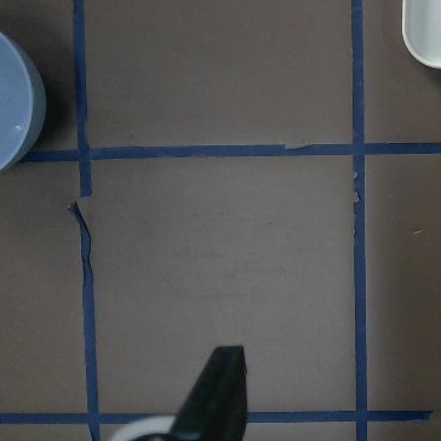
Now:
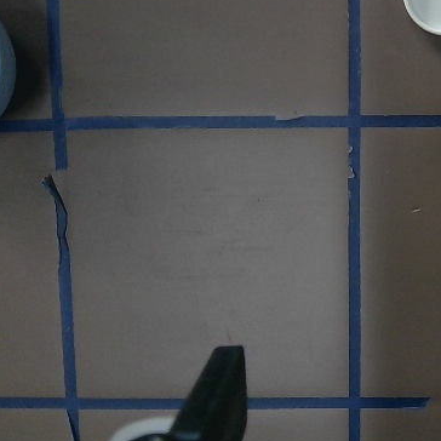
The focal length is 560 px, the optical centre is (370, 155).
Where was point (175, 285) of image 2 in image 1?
[191, 304]
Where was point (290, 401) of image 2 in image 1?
[300, 415]
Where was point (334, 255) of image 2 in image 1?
[341, 274]
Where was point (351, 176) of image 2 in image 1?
[357, 200]
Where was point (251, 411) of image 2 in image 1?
[262, 423]
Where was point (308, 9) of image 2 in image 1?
[315, 45]
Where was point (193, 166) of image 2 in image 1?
[208, 192]
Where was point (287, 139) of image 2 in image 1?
[296, 166]
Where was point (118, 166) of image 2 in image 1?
[138, 193]
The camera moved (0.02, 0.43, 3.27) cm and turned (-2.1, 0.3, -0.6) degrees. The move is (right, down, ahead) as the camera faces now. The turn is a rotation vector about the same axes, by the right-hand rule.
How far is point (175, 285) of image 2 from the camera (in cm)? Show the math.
In image 1: (191, 304)
Lens distortion: small
Without the rotation = (191, 304) rotated by (2.1, -0.3, 0.6) degrees = (188, 281)
Parallax in x = 188 - 175 = 13 px
Pixels from centre = 188 - 370 = -182 px
Depth = (focal length * move right - pixels from centre * move ahead) / parallax = (560 * 0.02 - (-182) * 3.27) / 13 = (11.2 - (-595.14)) / 13 = 606.34 / 13 = 46.6 cm
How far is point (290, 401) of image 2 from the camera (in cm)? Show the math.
In image 1: (300, 415)
Lens distortion: small
Without the rotation = (300, 415) rotated by (2.1, -0.3, 0.6) degrees = (296, 390)
Parallax in y = 390 - 401 = -11 px
Pixels from centre = 390 - 155 = 235 px
Depth = (focal length * move down - pixels from centre * move ahead) / parallax = (560 * 0.43 - 235 * 3.27) / (-11) = (240.8 - 768.45) / (-11) = -527.65 / (-11) = 48.0 cm
